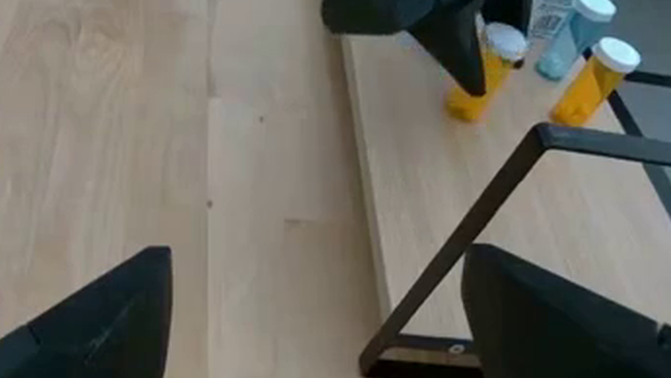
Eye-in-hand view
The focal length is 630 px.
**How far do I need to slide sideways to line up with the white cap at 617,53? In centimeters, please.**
21.0 centimeters right, more or less.

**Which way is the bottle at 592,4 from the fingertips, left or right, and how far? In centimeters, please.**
21.3 centimeters right, approximately.

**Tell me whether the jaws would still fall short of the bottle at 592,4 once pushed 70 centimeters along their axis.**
No

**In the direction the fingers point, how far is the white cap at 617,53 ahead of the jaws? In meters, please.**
0.285 meters along the approach axis.

